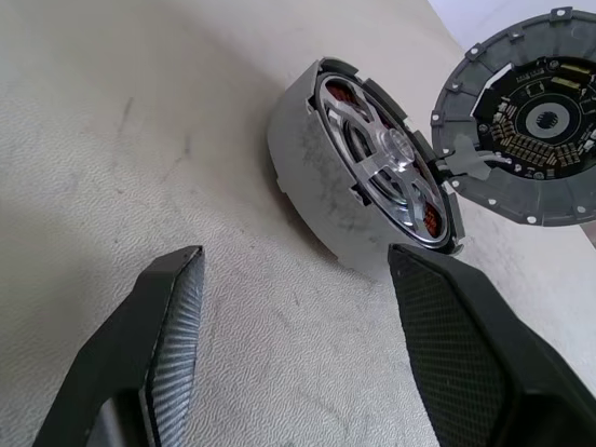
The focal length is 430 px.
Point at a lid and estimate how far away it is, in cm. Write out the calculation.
Location: (513, 118)
Endpoints: (513, 26), (513, 220)
Size in pixels = 220 - 26 = 194 px
Real size ≈ 8.3 cm
Distance from the camera = focal length * real size / size in pixels = 430 * 8.3 / 194 = 18.4 cm
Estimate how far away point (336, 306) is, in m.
0.15
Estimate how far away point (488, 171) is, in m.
0.19
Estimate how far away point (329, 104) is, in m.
0.15
